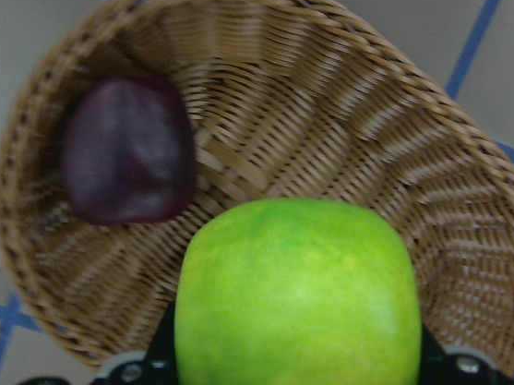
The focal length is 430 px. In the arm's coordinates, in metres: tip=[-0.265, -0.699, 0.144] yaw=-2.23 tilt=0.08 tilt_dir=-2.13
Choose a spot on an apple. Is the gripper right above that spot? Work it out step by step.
Apple: pixel (298, 294)
Going straight down, the gripper lands at: (285, 318)
Gap right in the image: about -0.001 m
Gap up in the image: about 0.024 m
Image right, in the arm's axes = (cos(yaw), sin(yaw)) = (cos(-2.23), sin(-2.23)) = (-0.612, -0.790)
Image up, in the arm's axes = (-sin(yaw), cos(yaw)) = (0.790, -0.612)
Move = gap right * image right + gap up * image up = -0.001 * (-0.612, -0.790) + 0.024 * (0.790, -0.612) = (0.020, -0.014) m
Target = tip + move = (-0.265, -0.699) + (0.020, -0.014) = (-0.245, -0.713) m
Distance to move = sqrt(0.020^2 + (-0.014)^2) = 0.024 m
Lined up (within 0.02 m)? 0.024 >= 0.02, so no
